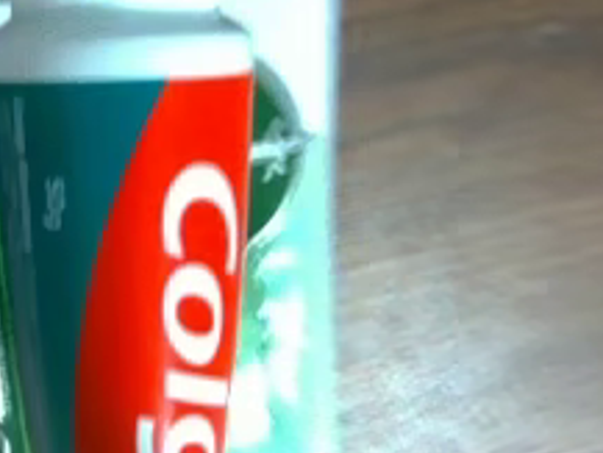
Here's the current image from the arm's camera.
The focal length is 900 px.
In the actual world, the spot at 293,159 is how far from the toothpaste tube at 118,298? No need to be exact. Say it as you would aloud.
fifty-five millimetres
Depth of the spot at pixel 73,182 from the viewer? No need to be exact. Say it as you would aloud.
sixty-five millimetres
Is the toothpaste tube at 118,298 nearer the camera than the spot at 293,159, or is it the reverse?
the toothpaste tube
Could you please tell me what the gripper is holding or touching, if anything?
No gripper is visible
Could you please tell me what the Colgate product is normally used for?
Cleaning teeth
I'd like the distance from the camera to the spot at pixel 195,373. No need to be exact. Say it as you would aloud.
seventy-one millimetres
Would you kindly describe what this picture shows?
A close-up shows a red, dark green and white Colgate package lying over a pale green and white item, with a brown wood-grain surface to the right.
